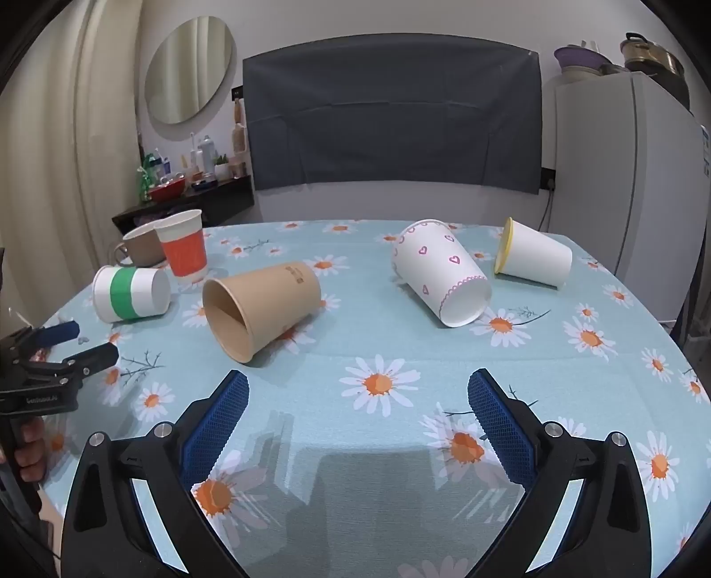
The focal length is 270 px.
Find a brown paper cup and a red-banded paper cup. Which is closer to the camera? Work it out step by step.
Brown paper cup: pixel (250, 307), depth: about 17.9 cm
Red-banded paper cup: pixel (178, 231), depth: about 29.2 cm
Compare the depths: 17.9 < 29.2
Closer: brown paper cup
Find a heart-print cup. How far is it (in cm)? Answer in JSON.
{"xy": [430, 259], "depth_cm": 23.2}
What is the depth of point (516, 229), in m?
0.271
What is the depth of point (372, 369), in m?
0.198
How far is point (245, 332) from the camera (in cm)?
23.3
